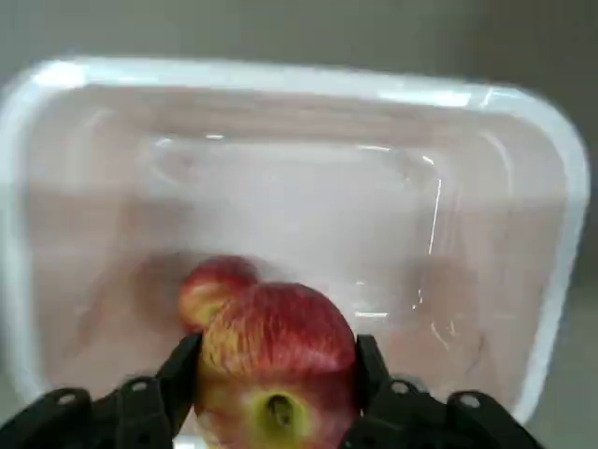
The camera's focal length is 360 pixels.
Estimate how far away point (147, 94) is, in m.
0.200
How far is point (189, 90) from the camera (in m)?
0.191
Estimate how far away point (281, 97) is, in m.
0.193
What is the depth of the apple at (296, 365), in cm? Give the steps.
True size ≈ 5.4 cm
Opposite edges: (199, 365), (354, 365)
Size in the image = 354 − 199 = 155 px
Distance = focal length × true size / size in the image = 360 × 5.4 / 155 = 12.5 cm
